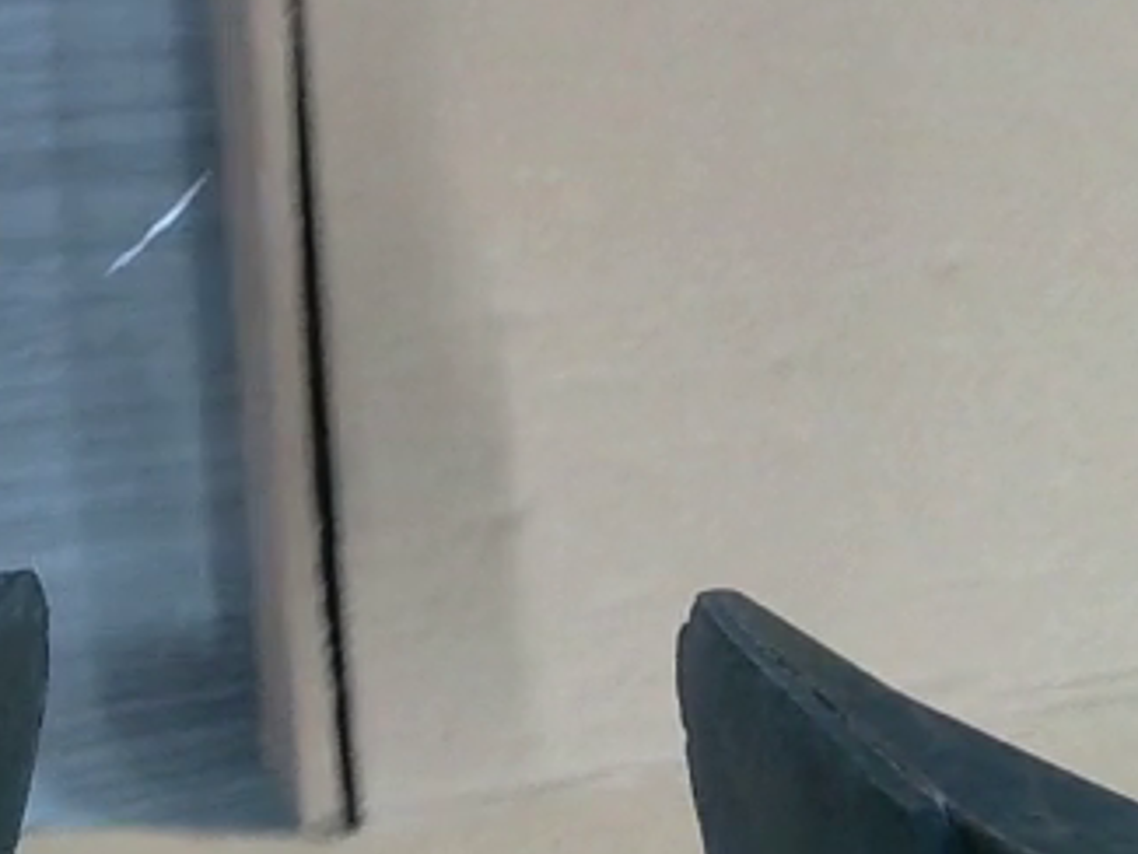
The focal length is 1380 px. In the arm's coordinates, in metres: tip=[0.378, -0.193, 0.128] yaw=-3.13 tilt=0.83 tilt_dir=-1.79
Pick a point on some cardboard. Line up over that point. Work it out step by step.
Cardboard: at (852, 82)
Spot straight below the gripper: (206, 479)
Error right in the image ≈ 0.091 m
Error up in the image ≈ 0.068 m
Image right, in the arm's axes = (cos(yaw), sin(yaw)) = (cos(-3.13), sin(-3.13)) = (-1.000, -0.012)
Image up, in the arm's axes = (-sin(yaw), cos(yaw)) = (0.012, -1.000)
Move = error right * image right + error up * image up = 0.091 * (-1.000, -0.012) + 0.068 * (0.012, -1.000) = (-0.090, -0.069) m
New position = tip + move = (0.378, -0.193) + (-0.090, -0.069) = (0.288, -0.262) m
Length of the move = sqrt((-0.090)^2 + (-0.069)^2) = 0.113 m
Lined up before moving (within 0.02 m)? 0.113 >= 0.02, so no
